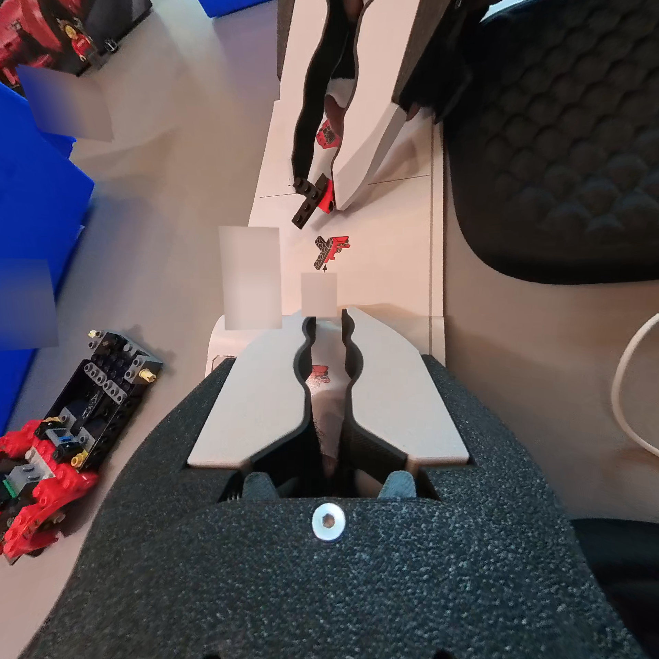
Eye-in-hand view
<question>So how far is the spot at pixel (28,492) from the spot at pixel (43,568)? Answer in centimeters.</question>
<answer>I get 4.5 cm.</answer>
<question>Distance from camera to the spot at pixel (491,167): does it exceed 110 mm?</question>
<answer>yes</answer>
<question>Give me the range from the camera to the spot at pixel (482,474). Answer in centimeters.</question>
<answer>Close to 6.0 cm.</answer>
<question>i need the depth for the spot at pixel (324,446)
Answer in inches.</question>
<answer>The depth is 5.3 in.</answer>
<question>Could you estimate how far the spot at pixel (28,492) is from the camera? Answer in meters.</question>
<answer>The spot at pixel (28,492) sits about 0.156 m away.</answer>
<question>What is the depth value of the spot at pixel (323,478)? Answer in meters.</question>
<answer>The spot at pixel (323,478) sits about 0.130 m away.</answer>
